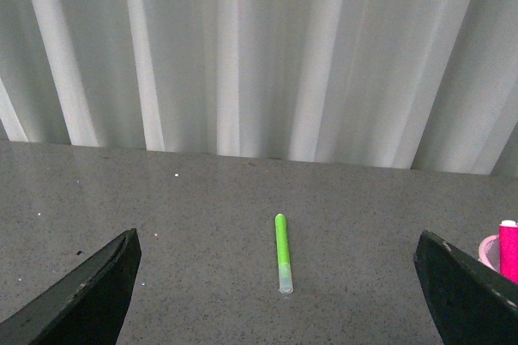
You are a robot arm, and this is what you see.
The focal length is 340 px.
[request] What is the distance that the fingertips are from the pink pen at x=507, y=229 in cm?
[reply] 37
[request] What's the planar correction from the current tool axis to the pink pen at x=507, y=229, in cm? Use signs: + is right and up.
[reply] (27, -16)
